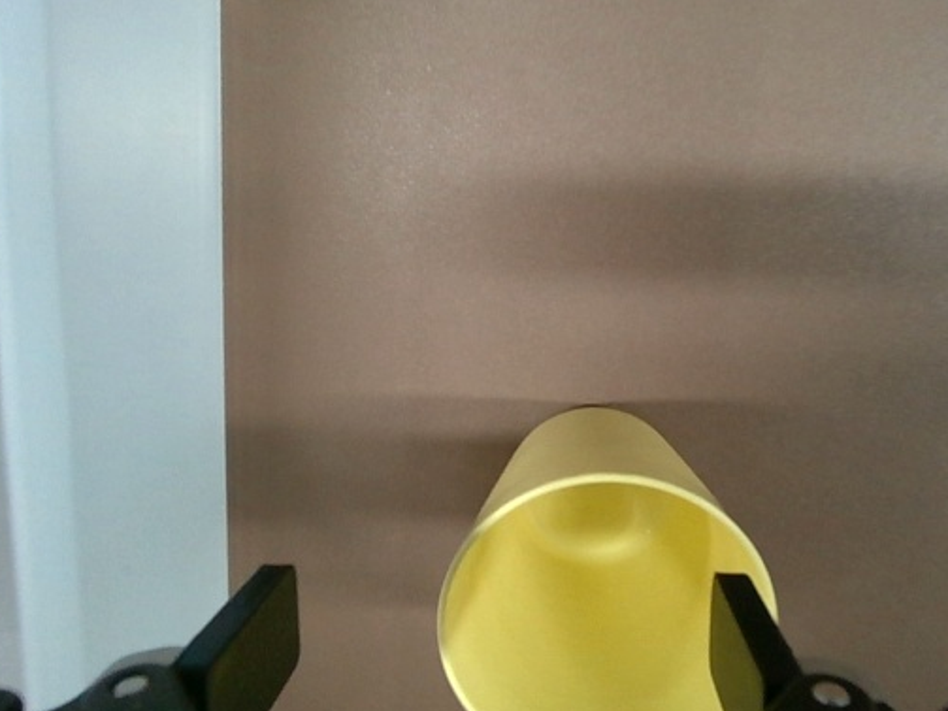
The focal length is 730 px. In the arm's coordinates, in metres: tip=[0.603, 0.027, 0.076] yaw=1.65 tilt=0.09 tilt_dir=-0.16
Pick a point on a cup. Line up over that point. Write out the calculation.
Cup: at (594, 634)
Where the gripper would land: (524, 483)
Error right in the image: about 0.021 m
Error up in the image: about -0.035 m
Image right, in the arm's axes = (cos(yaw), sin(yaw)) = (cos(1.65), sin(1.65)) = (-0.079, 0.997)
Image up, in the arm's axes = (-sin(yaw), cos(yaw)) = (-0.997, -0.079)
Move = error right * image right + error up * image up = 0.021 * (-0.079, 0.997) + (-0.035) * (-0.997, -0.079) = (0.033, 0.024) m
Goal = tip + move = (0.603, 0.027) + (0.033, 0.024) = (0.636, 0.051) m
Distance to move = sqrt(0.033^2 + 0.024^2) = 0.041 m
Lined up before moving (within 0.02 m)? 0.041 >= 0.02, so no
